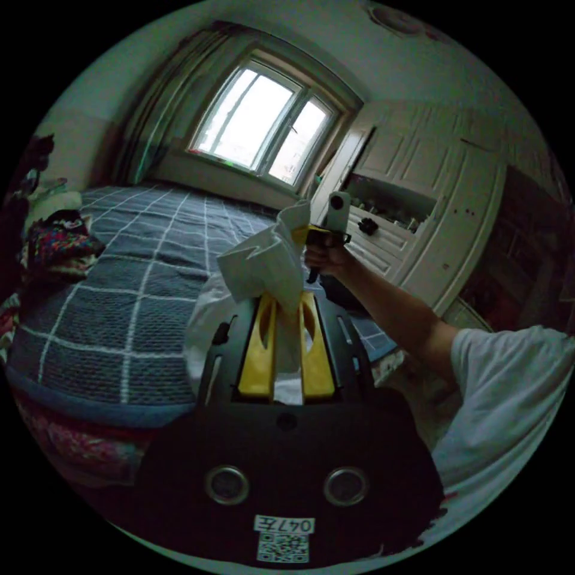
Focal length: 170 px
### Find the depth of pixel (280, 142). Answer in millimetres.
1894

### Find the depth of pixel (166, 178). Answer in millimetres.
1419

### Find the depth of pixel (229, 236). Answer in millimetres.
982

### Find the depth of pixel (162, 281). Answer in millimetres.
422

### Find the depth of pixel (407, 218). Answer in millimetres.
1504

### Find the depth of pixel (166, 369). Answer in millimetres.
248

